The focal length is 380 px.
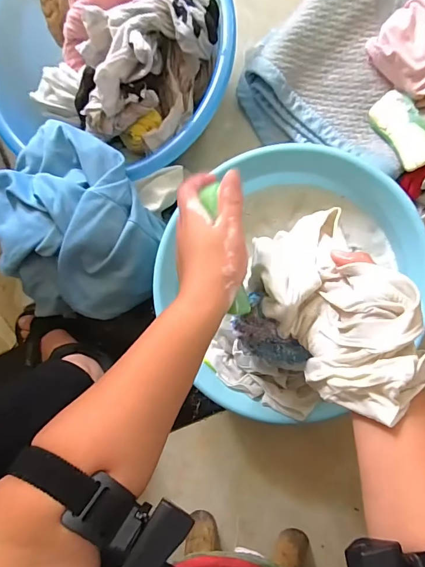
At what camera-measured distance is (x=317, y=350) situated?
1.076 ft

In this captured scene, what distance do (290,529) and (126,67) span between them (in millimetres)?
701

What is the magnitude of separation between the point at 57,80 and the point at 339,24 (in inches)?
16.17

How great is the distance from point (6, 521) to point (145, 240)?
0.382 m

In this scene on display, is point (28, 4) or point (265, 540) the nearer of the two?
point (265, 540)

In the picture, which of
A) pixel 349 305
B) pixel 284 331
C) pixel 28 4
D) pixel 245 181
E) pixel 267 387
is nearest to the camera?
pixel 349 305

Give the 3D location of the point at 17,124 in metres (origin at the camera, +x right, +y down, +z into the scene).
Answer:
(-0.299, -0.238, 0.657)

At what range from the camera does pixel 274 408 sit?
0.480m

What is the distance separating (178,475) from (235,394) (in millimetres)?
209

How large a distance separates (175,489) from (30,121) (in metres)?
0.639

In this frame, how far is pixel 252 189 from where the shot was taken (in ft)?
1.810

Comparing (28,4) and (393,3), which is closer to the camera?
(393,3)

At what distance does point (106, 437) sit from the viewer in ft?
0.763

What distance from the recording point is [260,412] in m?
0.483

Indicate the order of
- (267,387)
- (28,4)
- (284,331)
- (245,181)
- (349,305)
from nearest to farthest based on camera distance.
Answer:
(349,305), (284,331), (267,387), (245,181), (28,4)

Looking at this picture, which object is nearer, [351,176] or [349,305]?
[349,305]

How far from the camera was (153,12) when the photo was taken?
21.37 inches

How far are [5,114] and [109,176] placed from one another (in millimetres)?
237

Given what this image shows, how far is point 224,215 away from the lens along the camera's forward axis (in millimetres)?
320

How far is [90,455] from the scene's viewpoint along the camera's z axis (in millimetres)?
225

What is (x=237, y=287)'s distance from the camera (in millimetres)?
308

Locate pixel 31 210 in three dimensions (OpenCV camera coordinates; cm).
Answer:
(-22.9, -8.7, 52.1)

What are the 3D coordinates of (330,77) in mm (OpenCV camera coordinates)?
(174, -292, 603)
